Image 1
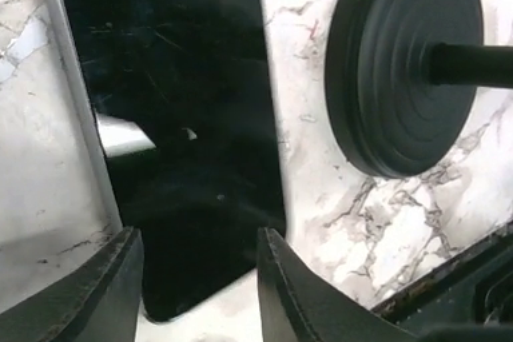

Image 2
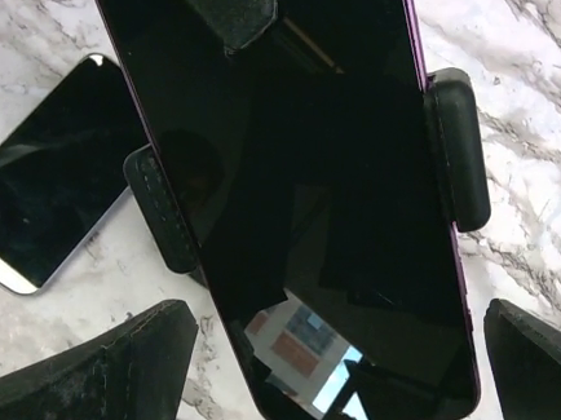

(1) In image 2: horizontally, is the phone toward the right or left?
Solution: left
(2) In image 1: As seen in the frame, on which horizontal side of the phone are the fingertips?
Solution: right
